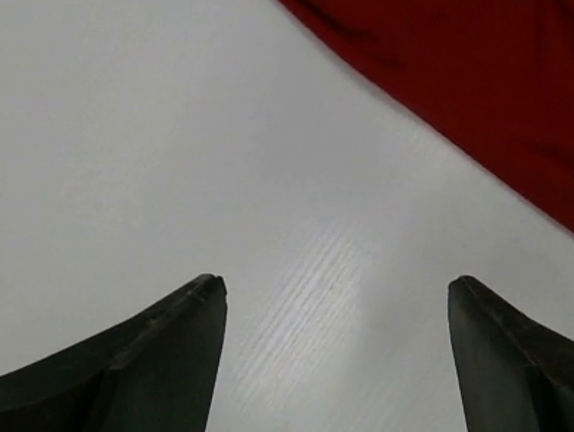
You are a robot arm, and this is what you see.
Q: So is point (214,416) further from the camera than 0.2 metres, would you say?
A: no
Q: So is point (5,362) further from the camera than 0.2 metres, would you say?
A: yes
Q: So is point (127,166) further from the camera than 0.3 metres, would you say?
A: yes
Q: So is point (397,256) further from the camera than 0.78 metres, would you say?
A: no
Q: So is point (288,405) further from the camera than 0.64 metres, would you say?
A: no
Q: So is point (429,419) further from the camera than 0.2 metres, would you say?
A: no
